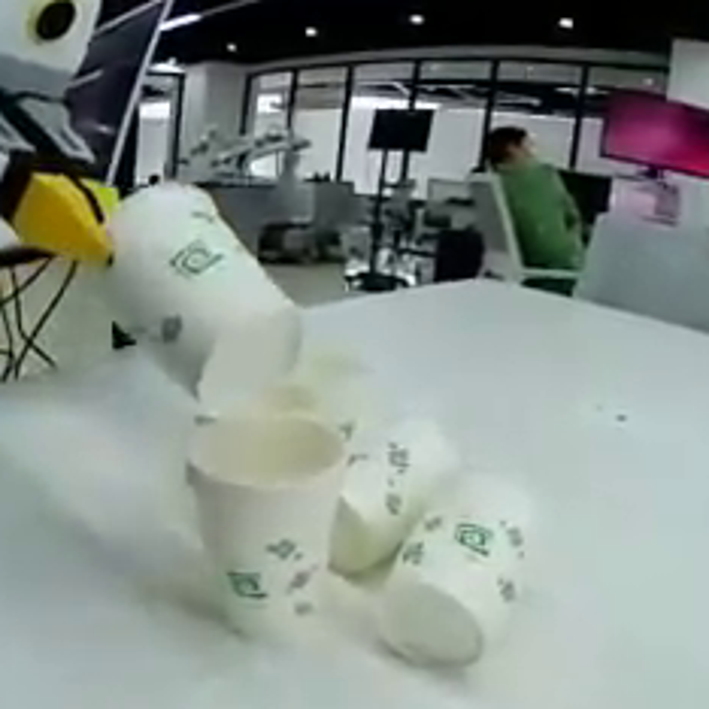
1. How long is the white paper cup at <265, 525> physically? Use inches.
4.0 in
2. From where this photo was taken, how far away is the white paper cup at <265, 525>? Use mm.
256 mm
